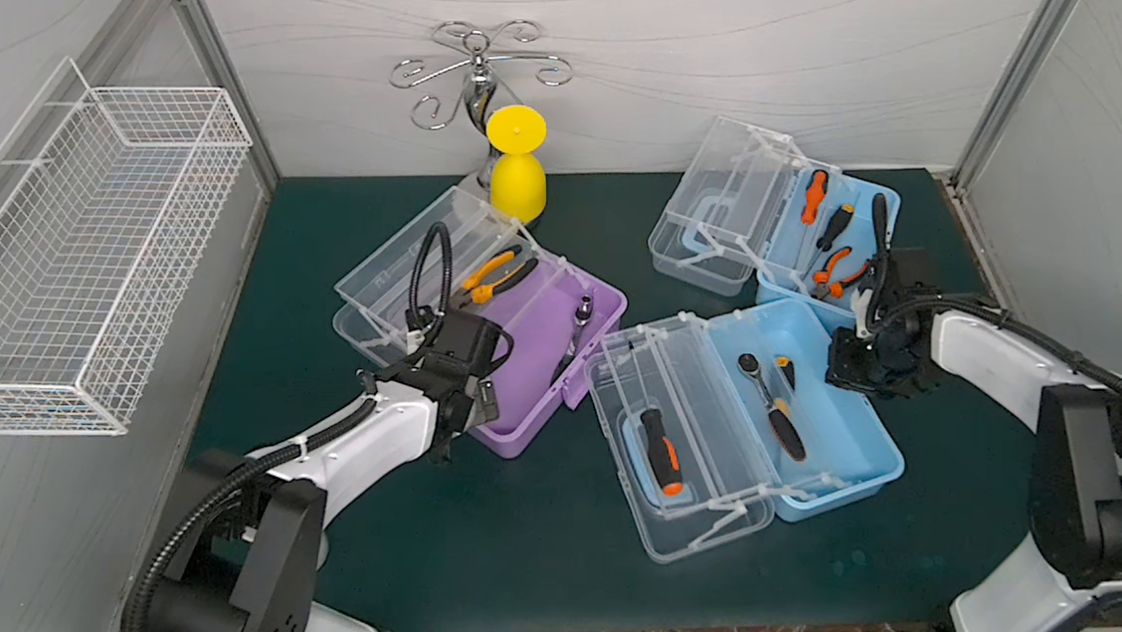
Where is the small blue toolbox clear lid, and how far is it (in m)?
(722, 226), 1.038 m
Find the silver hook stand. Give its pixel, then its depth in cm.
(470, 82), 96.5 cm
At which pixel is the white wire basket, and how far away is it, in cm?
(79, 243), 73.2 cm
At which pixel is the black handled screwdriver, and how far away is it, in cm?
(839, 222), 116.0 cm
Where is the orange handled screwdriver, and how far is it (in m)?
(820, 185), 1.106 m
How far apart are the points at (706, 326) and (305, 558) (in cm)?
60.6
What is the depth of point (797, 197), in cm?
112.4
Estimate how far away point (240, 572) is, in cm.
43.7
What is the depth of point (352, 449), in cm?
53.1
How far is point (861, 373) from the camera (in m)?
0.85
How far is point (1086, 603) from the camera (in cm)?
53.8
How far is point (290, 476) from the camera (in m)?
0.47
